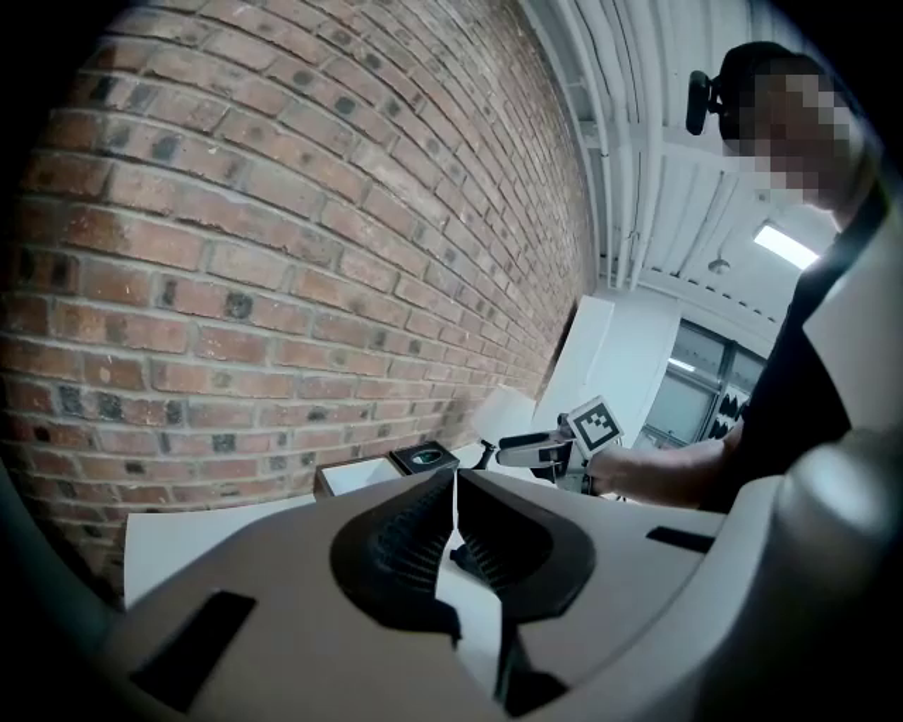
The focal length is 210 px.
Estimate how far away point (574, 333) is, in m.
1.57
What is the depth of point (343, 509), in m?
0.07
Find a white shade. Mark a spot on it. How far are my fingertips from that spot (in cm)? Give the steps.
Where the fingertips would meet: pixel (466, 457), depth ≈ 11.0 cm
White shade: pixel (505, 412), depth ≈ 66.6 cm
Forward = object depth - fingertip depth = 66.6 - 11.0 = 55.6 cm
Right of the fingertips ≈ 16.7 cm
Down from the fingertips ≈ 11.6 cm
Total distance = sqrt(forward^2 + right^2 + down^2) = sqrt(55.6^2 + 16.7^2 + 11.6^2) = 59.2 cm
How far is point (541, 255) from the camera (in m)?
0.87
